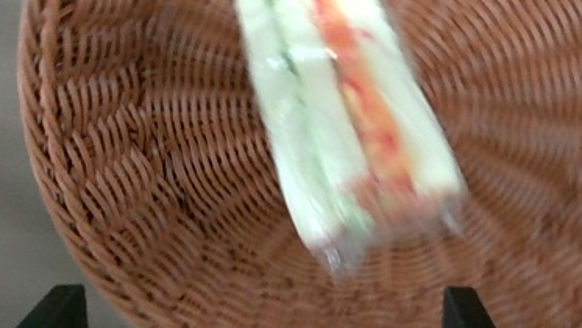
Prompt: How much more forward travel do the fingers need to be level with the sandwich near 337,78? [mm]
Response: That'd be 39 millimeters.

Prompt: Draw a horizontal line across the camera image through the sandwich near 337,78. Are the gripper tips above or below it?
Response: In the camera image, the gripper tips are below the sandwich near 337,78.

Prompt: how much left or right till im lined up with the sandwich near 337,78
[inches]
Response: It comes to 0.8 inches to the right.

